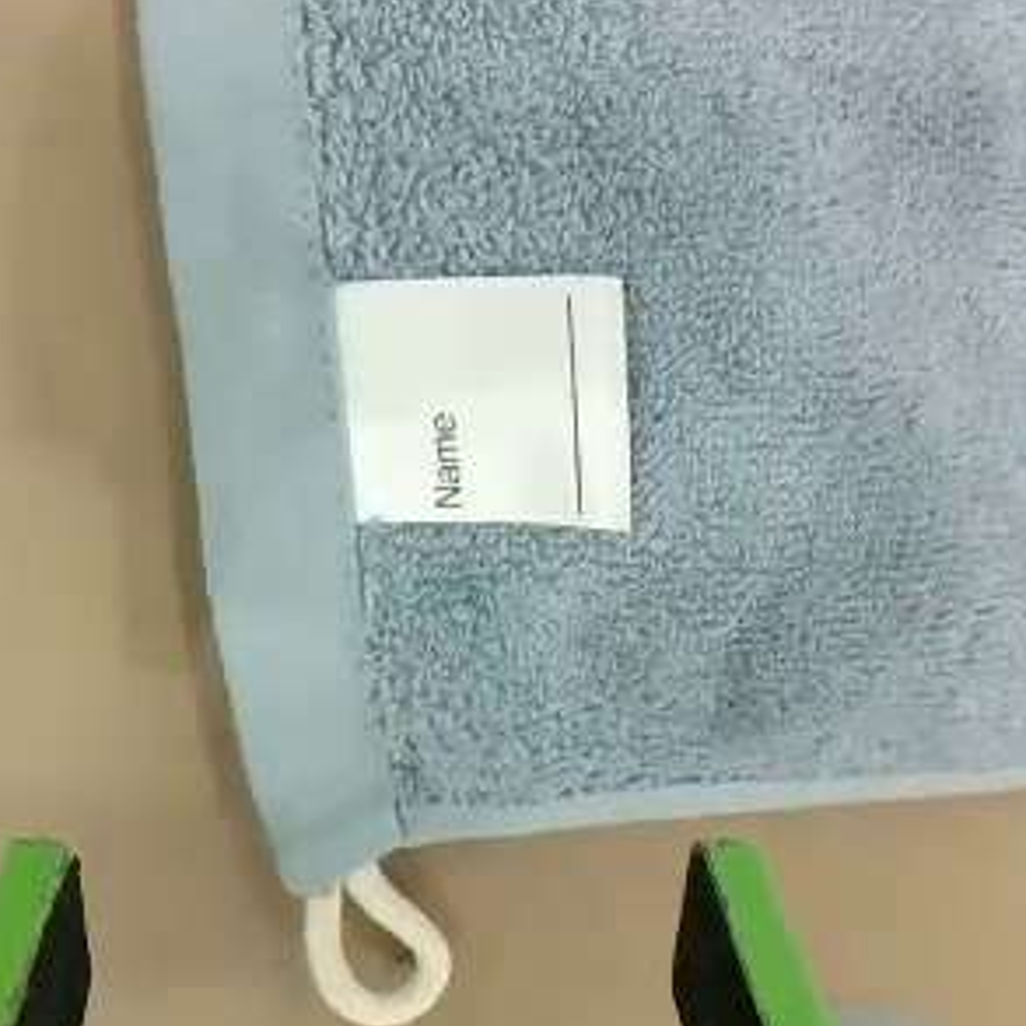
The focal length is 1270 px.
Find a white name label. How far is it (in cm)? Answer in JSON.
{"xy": [484, 400], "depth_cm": 15.1}
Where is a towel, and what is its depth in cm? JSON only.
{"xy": [898, 159], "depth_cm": 13.6}
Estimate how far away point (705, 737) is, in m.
0.17
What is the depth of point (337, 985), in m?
0.19
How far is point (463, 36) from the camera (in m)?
0.13
